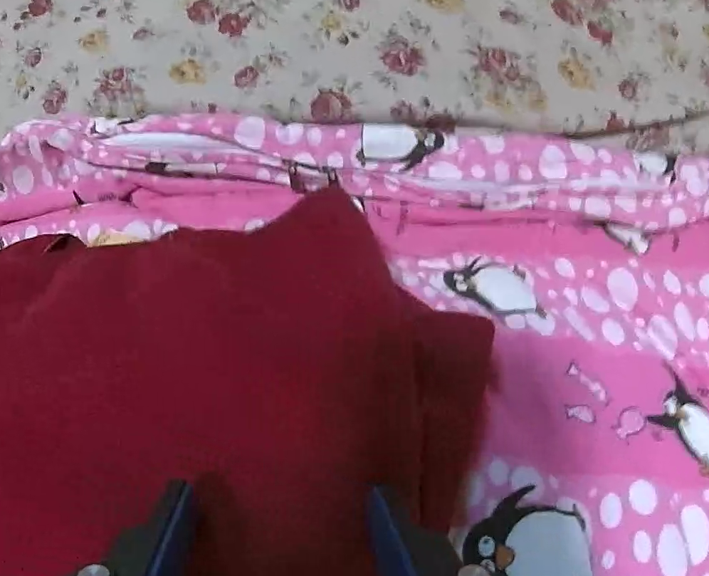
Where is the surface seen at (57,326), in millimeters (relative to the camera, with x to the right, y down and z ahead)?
(-126, 11, 155)

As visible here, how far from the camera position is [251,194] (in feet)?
0.860

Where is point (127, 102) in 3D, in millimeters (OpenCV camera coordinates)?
(-150, -140, 260)

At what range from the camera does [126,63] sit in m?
0.260

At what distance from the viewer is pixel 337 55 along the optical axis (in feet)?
0.837

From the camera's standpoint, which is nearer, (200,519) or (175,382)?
(200,519)

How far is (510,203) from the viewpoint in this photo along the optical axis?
0.250 metres

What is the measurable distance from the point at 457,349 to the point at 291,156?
156 mm

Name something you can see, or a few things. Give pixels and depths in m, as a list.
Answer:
- pink sheet (653, 391): 0.168 m

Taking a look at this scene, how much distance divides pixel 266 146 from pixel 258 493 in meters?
0.206

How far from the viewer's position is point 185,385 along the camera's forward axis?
131 millimetres

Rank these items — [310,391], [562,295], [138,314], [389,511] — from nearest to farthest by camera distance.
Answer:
1. [389,511]
2. [310,391]
3. [138,314]
4. [562,295]

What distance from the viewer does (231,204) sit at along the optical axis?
10.20 inches

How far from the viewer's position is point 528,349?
0.612 ft

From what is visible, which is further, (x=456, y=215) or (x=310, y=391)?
(x=456, y=215)

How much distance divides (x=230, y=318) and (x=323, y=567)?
0.316ft

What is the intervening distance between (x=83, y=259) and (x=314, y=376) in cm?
15.6

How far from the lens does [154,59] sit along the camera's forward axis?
259 mm
